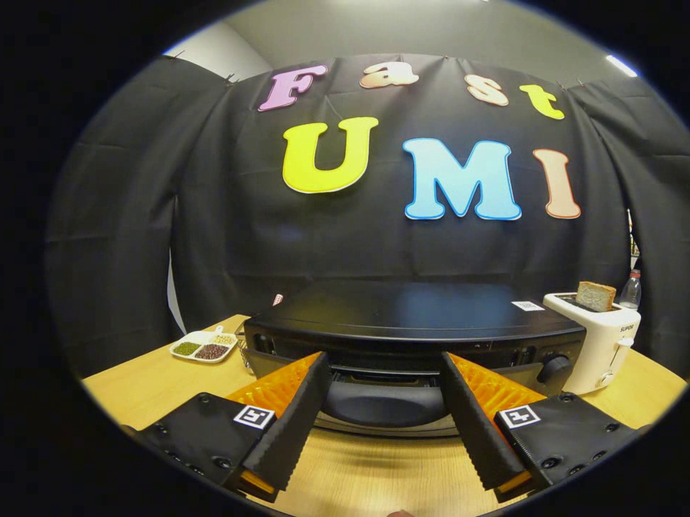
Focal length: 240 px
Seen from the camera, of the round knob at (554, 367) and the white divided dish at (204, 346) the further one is the white divided dish.
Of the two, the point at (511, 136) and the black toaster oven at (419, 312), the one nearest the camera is the black toaster oven at (419, 312).
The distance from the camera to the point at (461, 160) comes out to 0.60 m.
